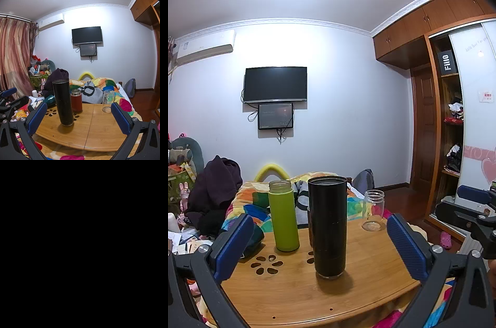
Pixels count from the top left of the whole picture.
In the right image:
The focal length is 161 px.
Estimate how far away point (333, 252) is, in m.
0.251
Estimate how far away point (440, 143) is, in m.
1.225
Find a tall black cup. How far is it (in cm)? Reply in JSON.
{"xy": [330, 227], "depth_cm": 24.3}
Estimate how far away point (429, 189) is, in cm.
205.3
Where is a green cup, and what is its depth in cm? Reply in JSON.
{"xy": [284, 216], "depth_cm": 35.8}
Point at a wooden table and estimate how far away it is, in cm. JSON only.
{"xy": [294, 295], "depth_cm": 22.7}
